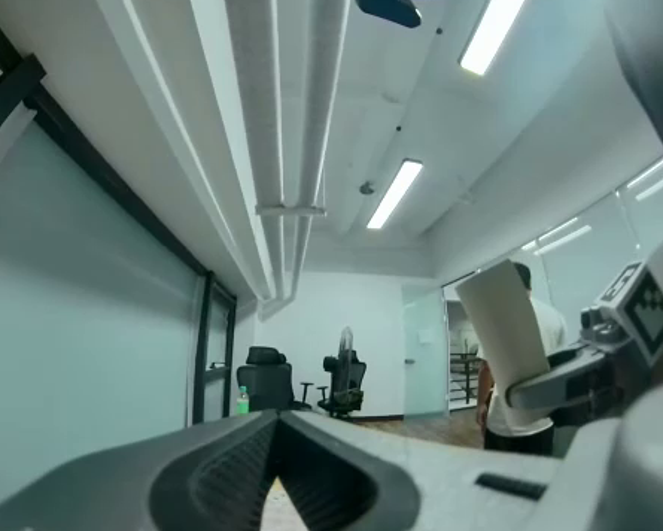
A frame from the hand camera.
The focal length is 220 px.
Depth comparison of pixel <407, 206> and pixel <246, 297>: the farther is pixel <407, 206>.
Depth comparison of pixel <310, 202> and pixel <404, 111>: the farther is pixel <404, 111>.
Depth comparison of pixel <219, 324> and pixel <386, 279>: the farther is pixel <386, 279>.
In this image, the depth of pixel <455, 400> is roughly 3.60 m.
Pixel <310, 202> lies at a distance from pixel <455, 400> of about 4.37 m.
